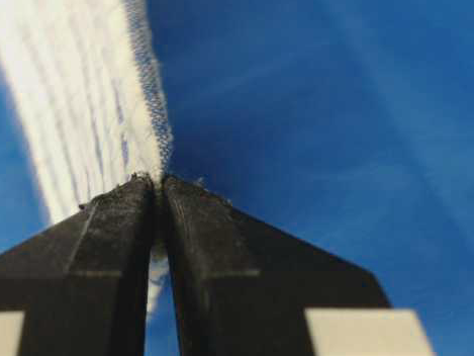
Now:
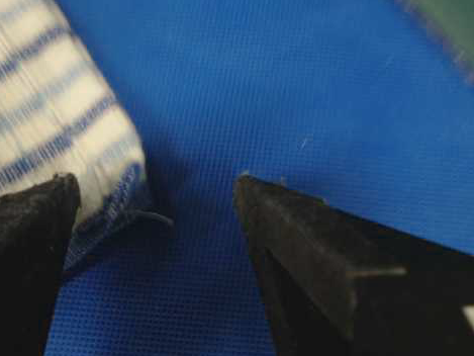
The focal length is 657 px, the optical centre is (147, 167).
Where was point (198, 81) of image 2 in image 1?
out of view
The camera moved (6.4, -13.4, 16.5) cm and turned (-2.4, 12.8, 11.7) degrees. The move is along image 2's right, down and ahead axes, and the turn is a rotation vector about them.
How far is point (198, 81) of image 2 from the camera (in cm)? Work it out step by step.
Match in image 1: out of view, so can't triangulate
Depth by eye ≈ 19.1 cm
